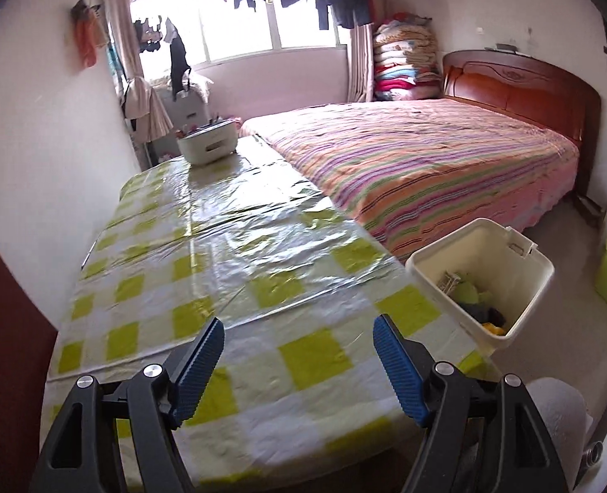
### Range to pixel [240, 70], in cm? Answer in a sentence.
Relative to the camera, pixel [240, 70] sits at a depth of 216.2 cm.

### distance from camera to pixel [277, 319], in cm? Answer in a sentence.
From the viewpoint of this photo, pixel [277, 319] is 26.5 cm away.

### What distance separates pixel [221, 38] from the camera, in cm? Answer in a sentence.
Looking through the camera, pixel [221, 38] is about 190.4 cm away.

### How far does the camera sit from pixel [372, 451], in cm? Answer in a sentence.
Pixel [372, 451] has a depth from the camera of 15.3 cm.

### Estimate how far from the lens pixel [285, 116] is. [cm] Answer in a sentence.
The photo places pixel [285, 116] at a depth of 133.5 cm.

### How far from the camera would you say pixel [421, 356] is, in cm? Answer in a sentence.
Pixel [421, 356] lies at roughly 8.1 cm from the camera.

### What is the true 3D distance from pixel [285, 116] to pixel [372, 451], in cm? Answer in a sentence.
The distance from pixel [285, 116] to pixel [372, 451] is 149.8 cm.

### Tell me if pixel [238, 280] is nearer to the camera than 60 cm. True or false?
True.

